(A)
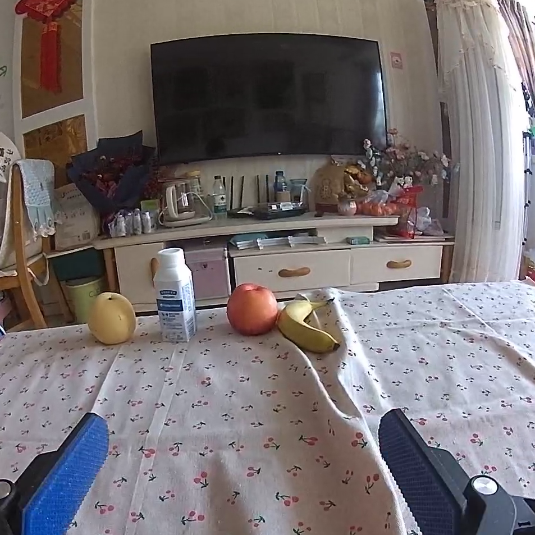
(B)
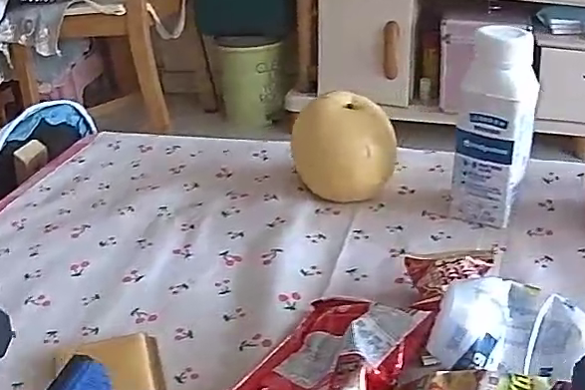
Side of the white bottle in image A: left.
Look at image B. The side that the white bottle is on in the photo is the right.
